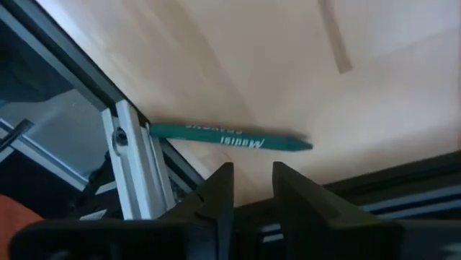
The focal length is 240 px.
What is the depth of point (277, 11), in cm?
9.0
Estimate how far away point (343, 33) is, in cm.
9.3
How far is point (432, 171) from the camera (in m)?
0.127
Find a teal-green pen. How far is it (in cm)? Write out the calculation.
Pixel: (229, 137)
Endpoints: (150, 127), (312, 147)
Size in pixels = sqrt((312 - 150)^2 + (147 - 127)^2) = 163 px
Physical size ≈ 9.0 cm
Distance from the camera = focal length * physical size / size in pixels = 240 * 9.0 / 163 = 13.3 cm
